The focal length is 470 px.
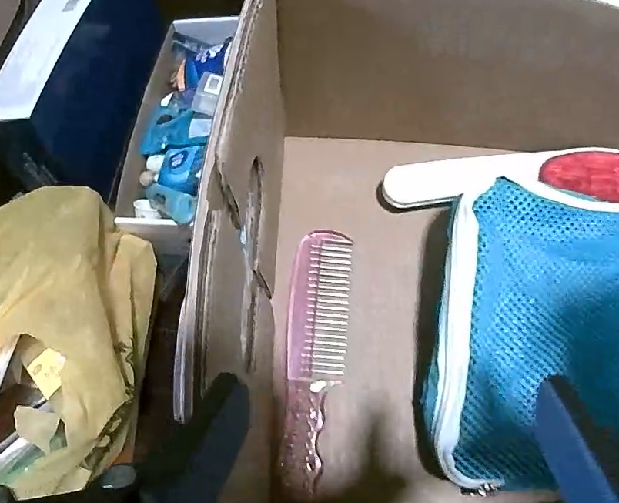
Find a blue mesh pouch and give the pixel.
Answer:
(580,323)

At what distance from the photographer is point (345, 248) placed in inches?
11.30

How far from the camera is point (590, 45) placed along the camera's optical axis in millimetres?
215

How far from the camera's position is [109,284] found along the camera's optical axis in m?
0.521

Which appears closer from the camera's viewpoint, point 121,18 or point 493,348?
point 493,348

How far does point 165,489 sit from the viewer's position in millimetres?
73

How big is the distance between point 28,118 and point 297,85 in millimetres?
416

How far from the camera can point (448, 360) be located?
22.7 centimetres

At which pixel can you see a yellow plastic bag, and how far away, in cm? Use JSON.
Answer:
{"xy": [33, 331], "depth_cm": 38.5}

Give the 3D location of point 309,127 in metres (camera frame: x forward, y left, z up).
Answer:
(0.308, 0.002, 0.082)

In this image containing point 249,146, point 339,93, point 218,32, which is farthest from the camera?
point 218,32

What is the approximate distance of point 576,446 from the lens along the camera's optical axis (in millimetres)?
78

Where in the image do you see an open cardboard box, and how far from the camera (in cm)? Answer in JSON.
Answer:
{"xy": [472, 62], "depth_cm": 24.2}

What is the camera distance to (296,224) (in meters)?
0.293

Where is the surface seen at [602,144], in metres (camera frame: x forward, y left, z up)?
(0.291, -0.208, 0.080)

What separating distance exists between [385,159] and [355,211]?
1.75 inches

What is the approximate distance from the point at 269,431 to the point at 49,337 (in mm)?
270

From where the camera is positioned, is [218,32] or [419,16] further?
[218,32]

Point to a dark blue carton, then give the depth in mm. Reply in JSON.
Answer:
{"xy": [79, 69], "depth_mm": 590}

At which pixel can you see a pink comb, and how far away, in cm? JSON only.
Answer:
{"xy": [318, 347], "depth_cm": 26.6}

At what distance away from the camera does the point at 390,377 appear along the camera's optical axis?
259mm

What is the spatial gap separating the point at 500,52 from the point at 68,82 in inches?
22.50
